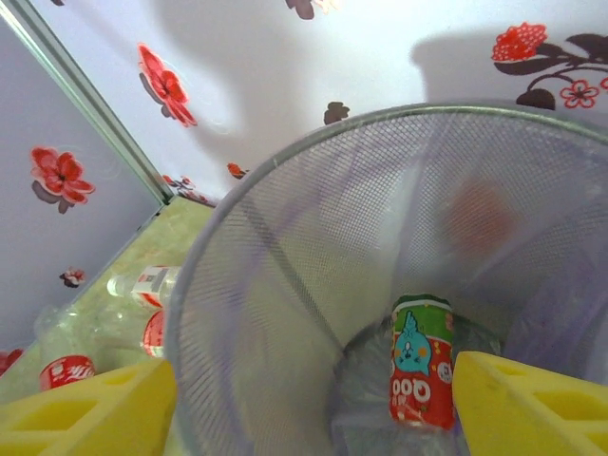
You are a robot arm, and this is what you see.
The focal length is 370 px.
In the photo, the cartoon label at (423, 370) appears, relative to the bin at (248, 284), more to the right.
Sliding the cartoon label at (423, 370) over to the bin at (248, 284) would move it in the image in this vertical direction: up.
